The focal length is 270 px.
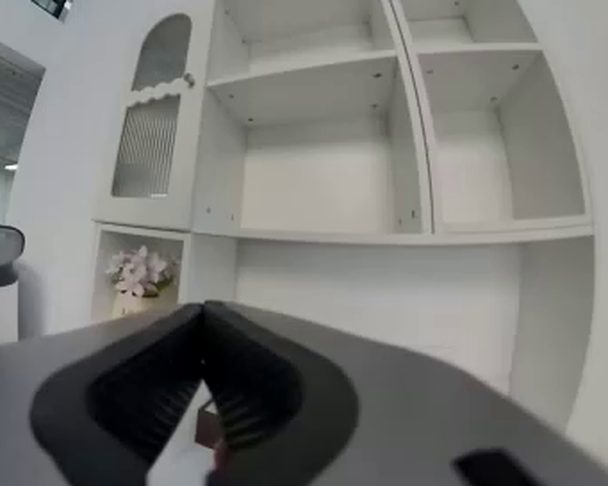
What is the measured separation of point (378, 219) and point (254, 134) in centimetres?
39.6

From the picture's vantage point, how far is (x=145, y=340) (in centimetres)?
7.3

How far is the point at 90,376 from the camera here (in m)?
0.049

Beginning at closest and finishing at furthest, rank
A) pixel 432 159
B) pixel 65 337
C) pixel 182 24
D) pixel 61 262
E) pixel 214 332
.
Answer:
pixel 65 337, pixel 214 332, pixel 432 159, pixel 182 24, pixel 61 262

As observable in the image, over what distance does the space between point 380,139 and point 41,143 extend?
1711mm

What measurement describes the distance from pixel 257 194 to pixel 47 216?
44.39 inches

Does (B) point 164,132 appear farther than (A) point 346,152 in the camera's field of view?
No

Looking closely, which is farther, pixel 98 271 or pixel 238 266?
pixel 238 266

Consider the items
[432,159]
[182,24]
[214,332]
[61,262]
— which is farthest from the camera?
[61,262]

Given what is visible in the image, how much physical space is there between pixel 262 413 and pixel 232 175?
2.023 feet

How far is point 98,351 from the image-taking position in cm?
5.9

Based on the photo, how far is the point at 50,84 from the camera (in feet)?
3.227

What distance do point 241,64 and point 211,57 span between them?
0.200 metres

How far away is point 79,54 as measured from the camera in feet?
3.056

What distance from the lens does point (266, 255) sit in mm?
693

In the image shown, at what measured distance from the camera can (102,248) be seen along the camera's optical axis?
1.753 ft

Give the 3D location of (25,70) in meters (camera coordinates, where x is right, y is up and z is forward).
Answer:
(-2.004, 1.200, 0.989)

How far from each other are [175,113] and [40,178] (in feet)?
4.001

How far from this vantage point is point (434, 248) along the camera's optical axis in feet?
2.067

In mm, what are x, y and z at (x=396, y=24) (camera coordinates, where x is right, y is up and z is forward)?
(206, 383, 414)

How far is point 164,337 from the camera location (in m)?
0.081

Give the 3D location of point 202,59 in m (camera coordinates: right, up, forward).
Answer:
(-0.202, 0.398, 0.466)
